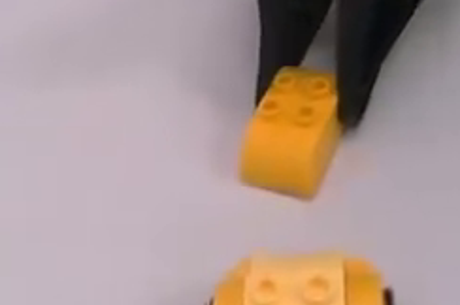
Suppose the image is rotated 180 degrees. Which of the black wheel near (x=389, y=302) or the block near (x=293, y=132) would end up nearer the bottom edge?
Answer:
the block
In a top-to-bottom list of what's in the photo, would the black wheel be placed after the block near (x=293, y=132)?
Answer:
yes
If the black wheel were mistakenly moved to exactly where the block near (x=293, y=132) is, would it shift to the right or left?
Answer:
left
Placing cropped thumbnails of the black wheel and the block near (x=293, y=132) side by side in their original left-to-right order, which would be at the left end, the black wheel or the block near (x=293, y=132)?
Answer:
the block
